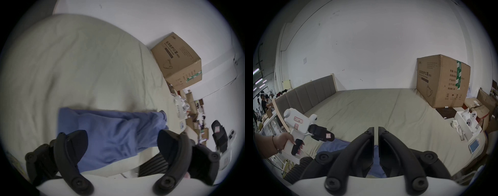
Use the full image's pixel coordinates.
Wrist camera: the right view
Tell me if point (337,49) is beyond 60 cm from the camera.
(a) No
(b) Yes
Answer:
(b) Yes
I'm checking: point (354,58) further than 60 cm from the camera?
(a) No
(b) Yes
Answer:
(b) Yes
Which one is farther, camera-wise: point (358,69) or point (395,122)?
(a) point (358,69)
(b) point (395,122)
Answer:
(a) point (358,69)
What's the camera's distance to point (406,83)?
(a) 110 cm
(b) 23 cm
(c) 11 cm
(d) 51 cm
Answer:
(a) 110 cm
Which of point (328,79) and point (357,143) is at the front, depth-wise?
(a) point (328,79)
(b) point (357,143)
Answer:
(b) point (357,143)
